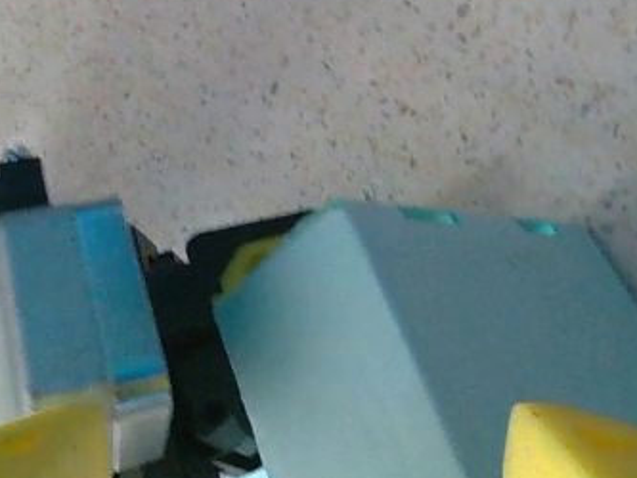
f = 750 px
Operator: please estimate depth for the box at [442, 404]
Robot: 5.3 inches
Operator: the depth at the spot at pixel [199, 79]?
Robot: 12.8 inches
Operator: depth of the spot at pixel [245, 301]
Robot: 6.4 inches
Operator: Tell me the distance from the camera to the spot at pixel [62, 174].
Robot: 15.4 inches
